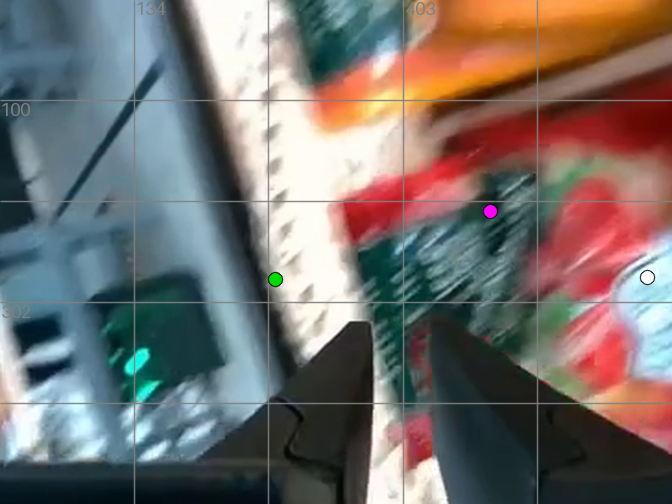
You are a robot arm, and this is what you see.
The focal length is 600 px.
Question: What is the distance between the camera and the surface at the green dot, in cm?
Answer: About 33.2 cm.

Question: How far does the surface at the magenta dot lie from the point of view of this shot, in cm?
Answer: Roughly 12.2 cm.

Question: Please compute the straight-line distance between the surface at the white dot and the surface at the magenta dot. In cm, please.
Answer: Around 3.2 cm.

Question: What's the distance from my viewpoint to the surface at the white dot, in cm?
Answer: The surface at the white dot sits about 11.3 cm away.

